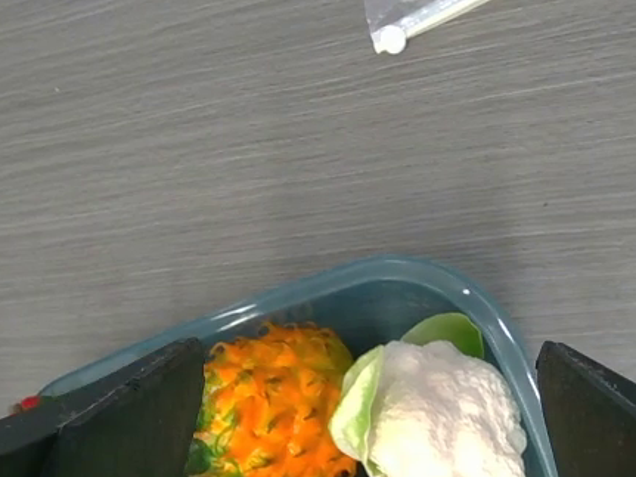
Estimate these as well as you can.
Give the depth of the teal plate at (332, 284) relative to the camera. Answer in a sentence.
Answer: Its depth is about 0.322 metres.
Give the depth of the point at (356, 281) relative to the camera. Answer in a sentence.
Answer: Its depth is about 0.318 metres.
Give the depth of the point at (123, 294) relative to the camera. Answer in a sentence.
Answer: Its depth is about 0.471 metres.
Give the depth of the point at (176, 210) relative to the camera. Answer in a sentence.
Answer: Its depth is about 0.456 metres.
